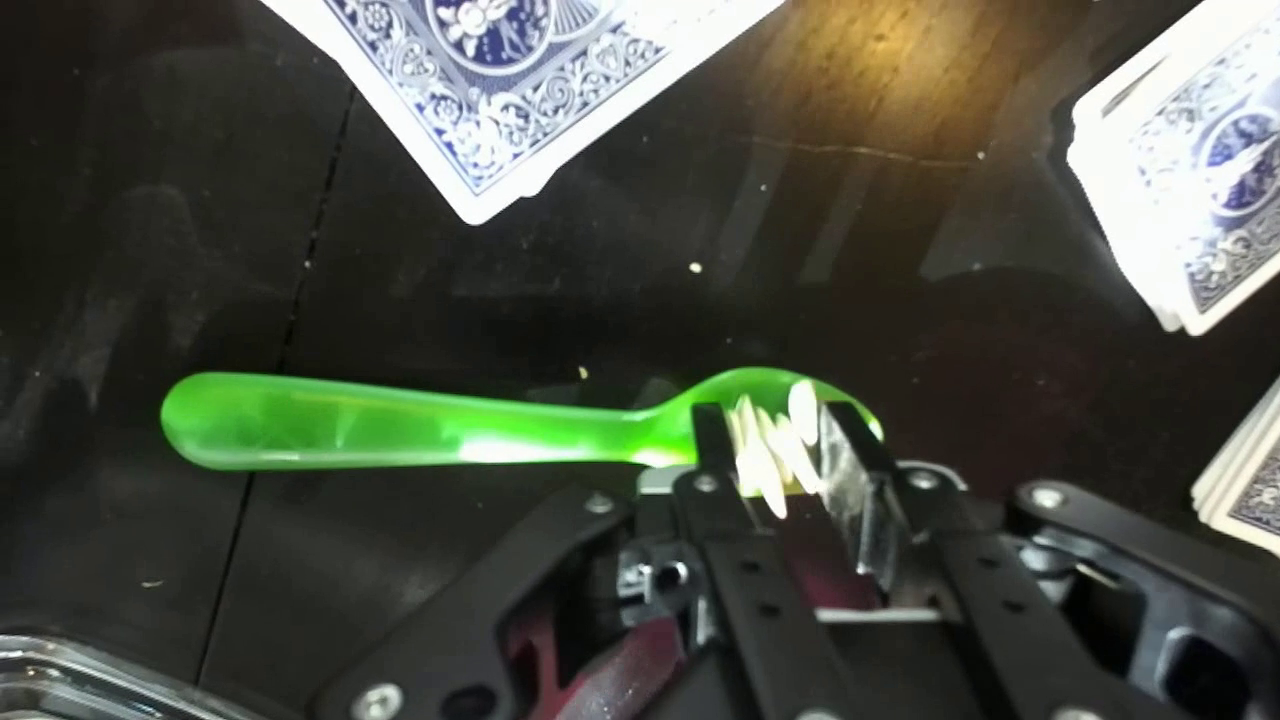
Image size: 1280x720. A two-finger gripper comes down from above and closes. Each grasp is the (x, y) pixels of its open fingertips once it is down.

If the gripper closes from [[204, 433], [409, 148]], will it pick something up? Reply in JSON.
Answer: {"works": false, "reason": "slips"}

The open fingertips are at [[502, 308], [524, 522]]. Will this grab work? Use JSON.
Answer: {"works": true}

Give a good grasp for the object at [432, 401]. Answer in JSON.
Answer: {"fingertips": [[433, 336], [436, 498]]}

